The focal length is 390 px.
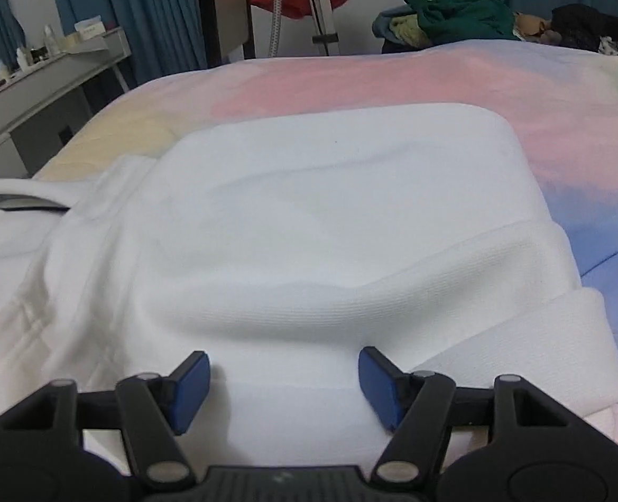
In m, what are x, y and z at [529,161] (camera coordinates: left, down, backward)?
(-0.206, -0.085, -0.318)

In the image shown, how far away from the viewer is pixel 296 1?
120.2 cm

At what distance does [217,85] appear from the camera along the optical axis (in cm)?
54.3

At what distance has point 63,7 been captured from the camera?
154.0 centimetres

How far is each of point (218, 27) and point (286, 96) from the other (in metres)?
0.660

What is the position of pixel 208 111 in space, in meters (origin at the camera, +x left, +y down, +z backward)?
(0.133, -0.189, -0.495)

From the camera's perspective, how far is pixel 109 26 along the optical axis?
1628 millimetres

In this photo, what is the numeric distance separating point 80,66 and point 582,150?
1.763m

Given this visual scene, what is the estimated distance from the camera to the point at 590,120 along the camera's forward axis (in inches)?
14.36

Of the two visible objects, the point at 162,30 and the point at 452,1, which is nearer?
the point at 452,1

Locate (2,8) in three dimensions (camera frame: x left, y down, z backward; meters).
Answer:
(1.413, -1.192, -1.156)

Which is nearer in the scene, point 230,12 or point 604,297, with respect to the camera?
point 604,297

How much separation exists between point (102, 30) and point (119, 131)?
155.1 centimetres

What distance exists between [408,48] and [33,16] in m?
1.845

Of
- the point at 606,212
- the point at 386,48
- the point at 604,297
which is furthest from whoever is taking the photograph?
the point at 386,48

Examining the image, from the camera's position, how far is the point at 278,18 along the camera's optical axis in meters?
1.080

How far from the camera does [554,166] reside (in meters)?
0.308

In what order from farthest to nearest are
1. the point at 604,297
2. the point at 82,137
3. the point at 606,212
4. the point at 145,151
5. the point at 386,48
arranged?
the point at 386,48 → the point at 82,137 → the point at 145,151 → the point at 606,212 → the point at 604,297

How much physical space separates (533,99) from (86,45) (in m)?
1.704

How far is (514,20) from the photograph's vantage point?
1178 millimetres

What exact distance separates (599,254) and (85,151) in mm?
604

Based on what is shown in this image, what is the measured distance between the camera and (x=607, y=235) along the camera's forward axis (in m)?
0.234
